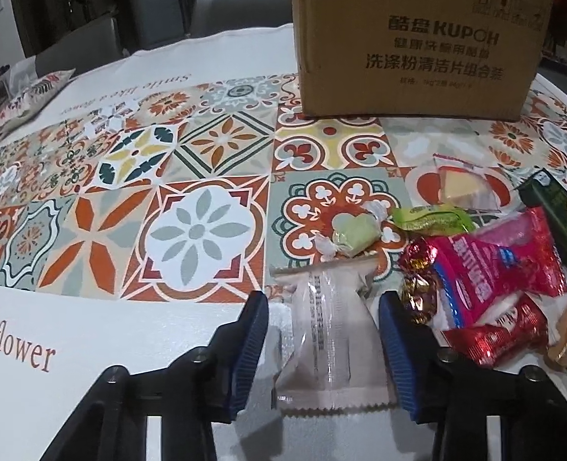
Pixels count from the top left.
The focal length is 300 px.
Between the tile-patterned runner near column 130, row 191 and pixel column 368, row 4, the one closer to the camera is pixel column 368, row 4.
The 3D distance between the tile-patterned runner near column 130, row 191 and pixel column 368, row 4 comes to 23.0 cm.
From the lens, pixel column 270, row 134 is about 24.4 cm away.
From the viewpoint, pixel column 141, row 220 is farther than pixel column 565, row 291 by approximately 10.1 cm.
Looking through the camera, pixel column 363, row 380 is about 10.8 cm away.
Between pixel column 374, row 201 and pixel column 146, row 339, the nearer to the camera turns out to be pixel column 146, row 339.
